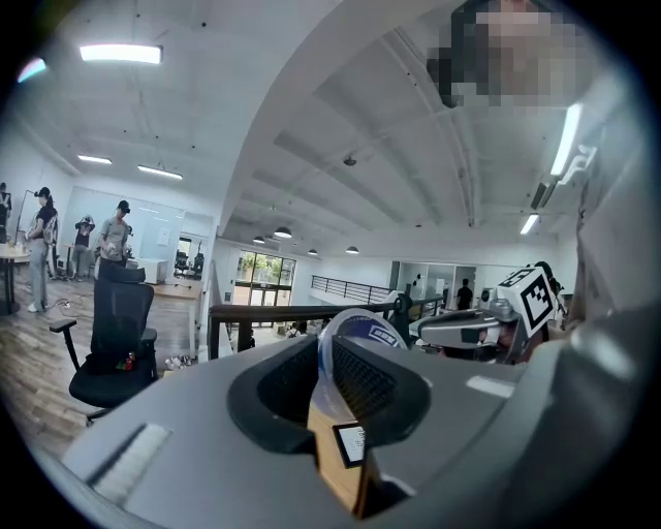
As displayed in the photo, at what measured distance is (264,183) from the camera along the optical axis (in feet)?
13.837

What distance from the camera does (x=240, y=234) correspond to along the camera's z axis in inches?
291.44

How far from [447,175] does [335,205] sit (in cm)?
371.4

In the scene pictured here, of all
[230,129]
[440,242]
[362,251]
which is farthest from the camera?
[362,251]

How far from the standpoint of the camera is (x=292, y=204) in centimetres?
549.8

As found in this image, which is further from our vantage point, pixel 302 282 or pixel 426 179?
pixel 302 282

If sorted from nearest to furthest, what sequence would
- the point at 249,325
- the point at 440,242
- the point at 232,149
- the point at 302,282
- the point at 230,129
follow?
the point at 249,325, the point at 230,129, the point at 232,149, the point at 440,242, the point at 302,282

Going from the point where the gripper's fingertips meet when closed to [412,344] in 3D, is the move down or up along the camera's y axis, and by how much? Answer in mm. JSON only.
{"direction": "down", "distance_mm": 782}

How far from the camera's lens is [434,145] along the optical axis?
2070 millimetres

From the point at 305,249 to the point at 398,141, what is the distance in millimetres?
6939

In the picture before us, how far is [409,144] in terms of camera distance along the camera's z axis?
224.4 centimetres

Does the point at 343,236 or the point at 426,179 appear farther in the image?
the point at 343,236

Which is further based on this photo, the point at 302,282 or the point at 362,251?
the point at 302,282

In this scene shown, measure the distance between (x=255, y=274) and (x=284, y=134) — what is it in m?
7.032

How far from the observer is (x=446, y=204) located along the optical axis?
3.866 metres

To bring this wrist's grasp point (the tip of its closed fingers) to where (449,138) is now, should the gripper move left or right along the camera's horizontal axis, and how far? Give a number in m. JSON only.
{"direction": "right", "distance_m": 1.816}

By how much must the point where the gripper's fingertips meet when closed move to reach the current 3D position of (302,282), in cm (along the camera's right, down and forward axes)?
(-141.8, 105.5, 835.5)

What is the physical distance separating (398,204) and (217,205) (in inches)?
233.26

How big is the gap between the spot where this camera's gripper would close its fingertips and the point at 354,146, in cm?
357.7

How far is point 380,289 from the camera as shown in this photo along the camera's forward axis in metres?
6.737

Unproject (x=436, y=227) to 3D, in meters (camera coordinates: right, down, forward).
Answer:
(4.307, -1.380, 5.359)

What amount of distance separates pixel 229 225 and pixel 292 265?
397.2cm

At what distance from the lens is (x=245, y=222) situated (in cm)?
748.8

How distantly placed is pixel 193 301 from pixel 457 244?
7221mm

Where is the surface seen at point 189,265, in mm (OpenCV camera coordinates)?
(-6291, 113, 5725)

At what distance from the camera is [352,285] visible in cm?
756.5

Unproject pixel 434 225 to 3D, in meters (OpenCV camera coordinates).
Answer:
(4.252, -1.471, 5.411)
